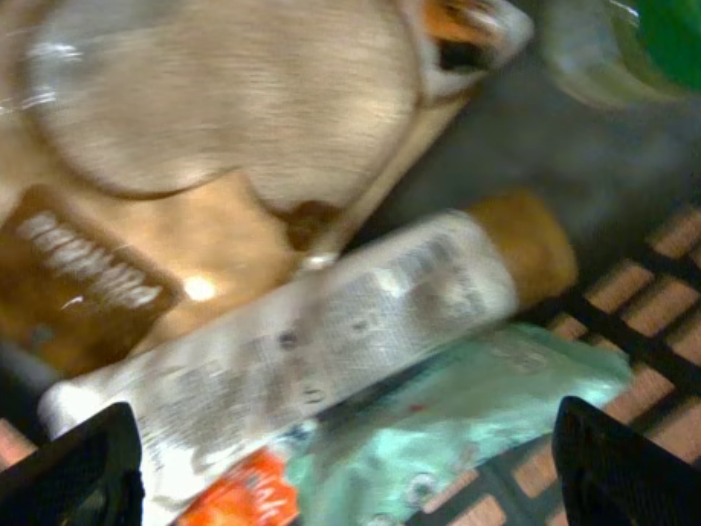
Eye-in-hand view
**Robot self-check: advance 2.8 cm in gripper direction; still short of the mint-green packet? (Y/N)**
Y

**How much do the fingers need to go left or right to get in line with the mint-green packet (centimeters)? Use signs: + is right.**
4.2

